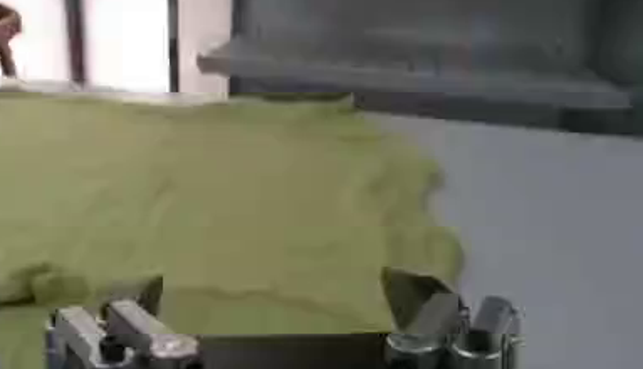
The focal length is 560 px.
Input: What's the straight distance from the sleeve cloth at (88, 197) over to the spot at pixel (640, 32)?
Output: 1430 mm
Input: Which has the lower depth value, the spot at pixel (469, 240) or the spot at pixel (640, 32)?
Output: the spot at pixel (469, 240)
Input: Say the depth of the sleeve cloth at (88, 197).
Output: 421 mm
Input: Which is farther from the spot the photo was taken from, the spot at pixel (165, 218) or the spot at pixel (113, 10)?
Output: the spot at pixel (113, 10)
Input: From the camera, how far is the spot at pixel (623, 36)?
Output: 1425 mm
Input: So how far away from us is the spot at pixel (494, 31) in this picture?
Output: 1499 mm
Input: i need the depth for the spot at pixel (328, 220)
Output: 415 mm
